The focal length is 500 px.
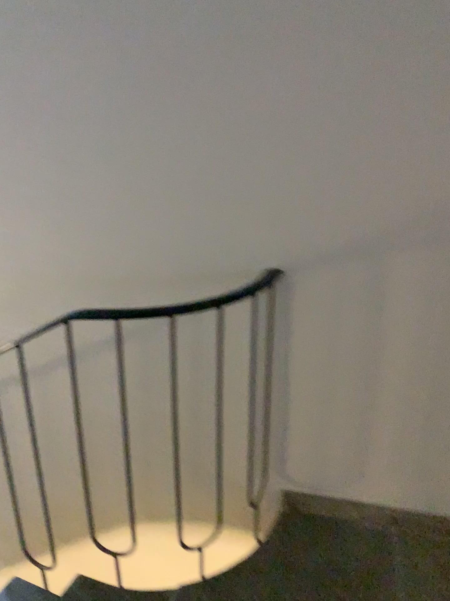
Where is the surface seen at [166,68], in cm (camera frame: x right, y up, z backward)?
(-16, 64, -142)

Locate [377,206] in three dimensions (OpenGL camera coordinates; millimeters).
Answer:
(435, 247, -1412)

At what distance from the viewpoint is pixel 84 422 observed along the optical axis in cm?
193

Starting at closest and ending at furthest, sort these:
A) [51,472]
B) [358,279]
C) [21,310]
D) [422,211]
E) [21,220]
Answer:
1. [422,211]
2. [358,279]
3. [21,220]
4. [21,310]
5. [51,472]

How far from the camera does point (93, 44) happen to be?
1.44 meters

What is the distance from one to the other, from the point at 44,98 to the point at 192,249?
65cm

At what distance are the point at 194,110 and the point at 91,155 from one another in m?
0.37

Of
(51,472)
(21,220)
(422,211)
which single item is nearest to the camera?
(422,211)

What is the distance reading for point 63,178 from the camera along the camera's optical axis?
63.6 inches

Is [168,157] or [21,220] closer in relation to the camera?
[168,157]

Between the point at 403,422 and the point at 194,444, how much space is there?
75 centimetres

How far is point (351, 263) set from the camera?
148 centimetres

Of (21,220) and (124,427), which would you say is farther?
(21,220)

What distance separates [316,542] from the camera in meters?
1.68

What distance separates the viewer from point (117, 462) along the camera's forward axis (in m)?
2.04

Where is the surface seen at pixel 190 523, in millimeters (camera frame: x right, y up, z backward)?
(-138, -923, -2004)

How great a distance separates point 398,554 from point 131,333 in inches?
45.6

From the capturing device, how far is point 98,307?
5.69ft

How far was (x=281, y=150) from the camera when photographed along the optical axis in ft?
4.67

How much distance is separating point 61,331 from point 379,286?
109 centimetres

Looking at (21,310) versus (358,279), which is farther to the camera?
(21,310)

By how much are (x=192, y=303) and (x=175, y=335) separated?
143 mm

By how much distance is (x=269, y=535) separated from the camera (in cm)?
175
